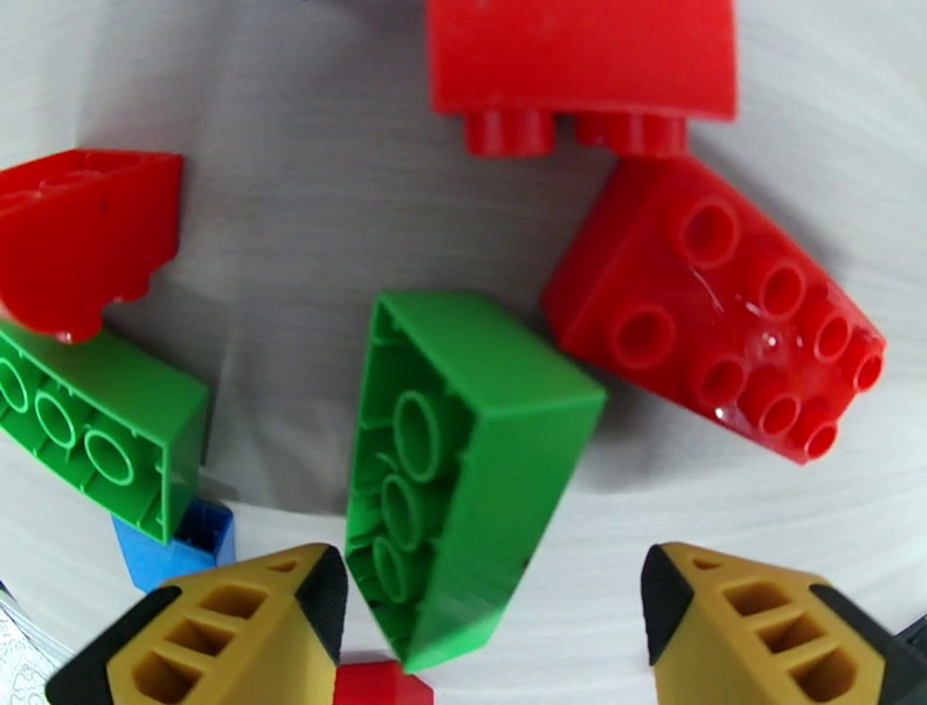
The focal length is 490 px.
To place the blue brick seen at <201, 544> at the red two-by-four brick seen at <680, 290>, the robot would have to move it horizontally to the right in the image.
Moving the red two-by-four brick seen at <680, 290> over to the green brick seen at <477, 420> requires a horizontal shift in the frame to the left.
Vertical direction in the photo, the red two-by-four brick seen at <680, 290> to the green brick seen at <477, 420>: down.
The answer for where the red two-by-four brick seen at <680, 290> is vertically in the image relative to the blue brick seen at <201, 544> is up.
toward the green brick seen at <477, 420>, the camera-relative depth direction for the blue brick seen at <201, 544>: closer
